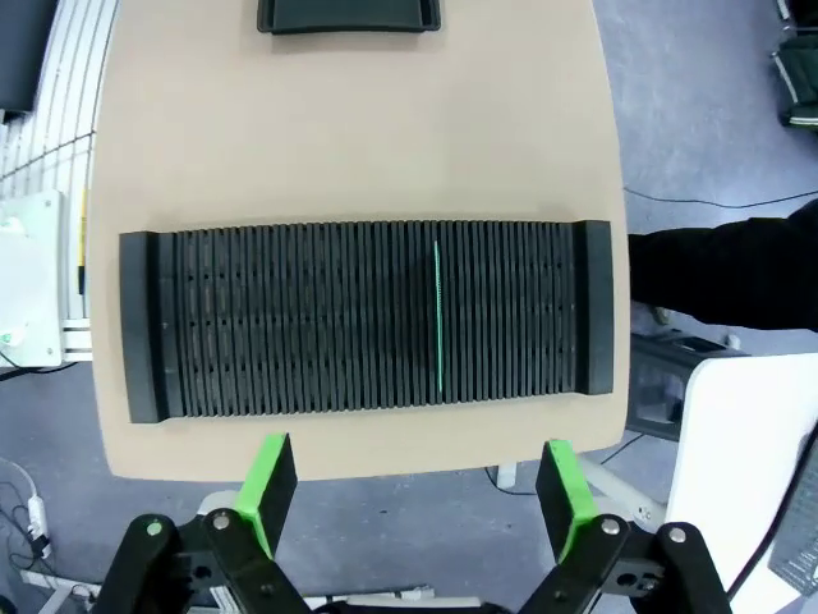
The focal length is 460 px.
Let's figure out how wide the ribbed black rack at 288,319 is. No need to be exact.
~17 centimetres
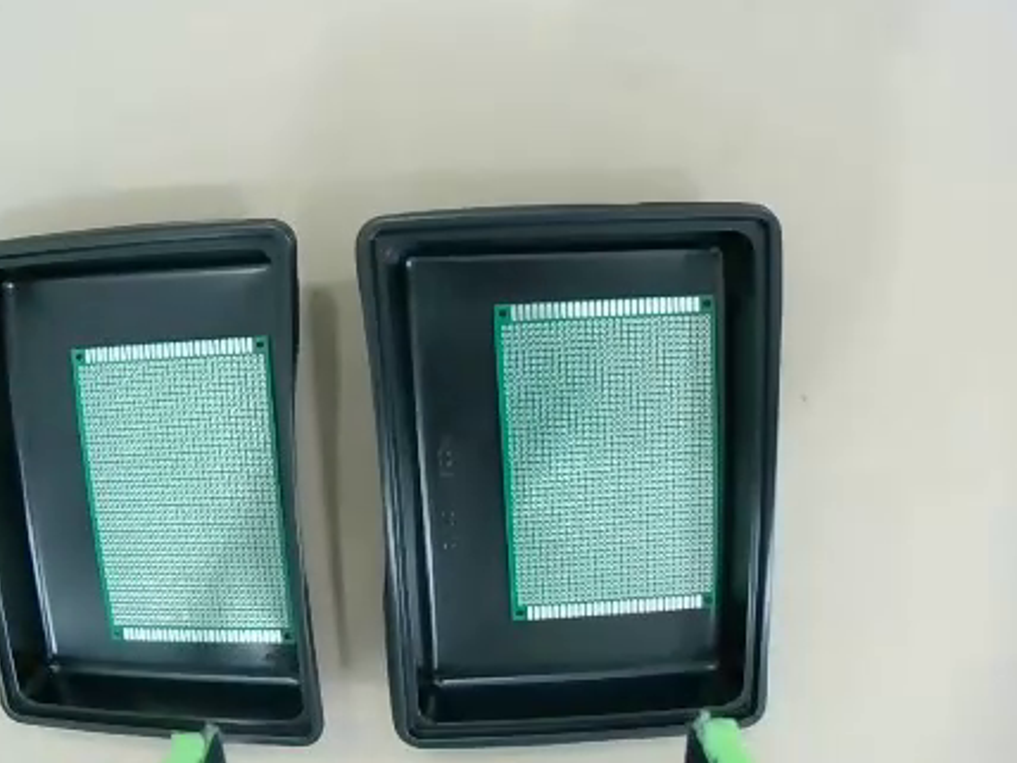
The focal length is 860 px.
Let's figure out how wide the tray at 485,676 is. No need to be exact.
~13 centimetres
